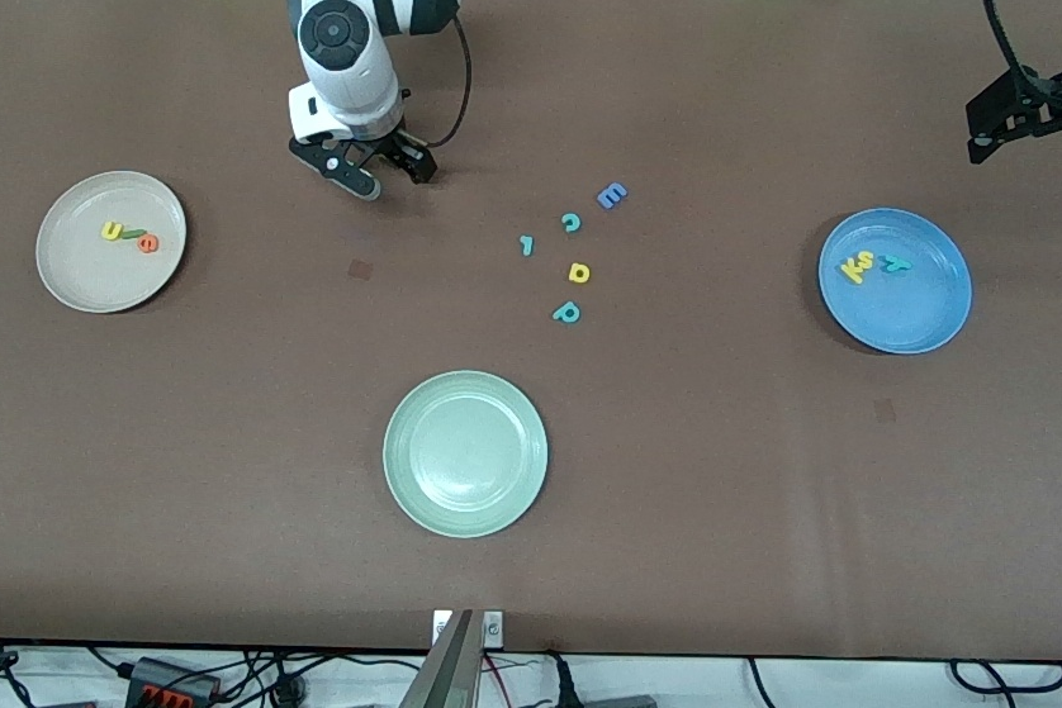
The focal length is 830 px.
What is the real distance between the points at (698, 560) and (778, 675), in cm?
14.9
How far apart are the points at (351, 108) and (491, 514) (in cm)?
51.0
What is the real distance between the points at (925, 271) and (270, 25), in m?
0.99
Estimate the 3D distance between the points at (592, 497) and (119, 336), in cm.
64.2
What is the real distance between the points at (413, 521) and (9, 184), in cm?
72.9
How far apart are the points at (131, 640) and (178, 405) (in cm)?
27.2
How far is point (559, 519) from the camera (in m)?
1.01
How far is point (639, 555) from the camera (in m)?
0.99
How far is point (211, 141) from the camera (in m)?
1.18
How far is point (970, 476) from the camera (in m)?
1.02
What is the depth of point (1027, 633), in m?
0.97
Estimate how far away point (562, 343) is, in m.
1.08
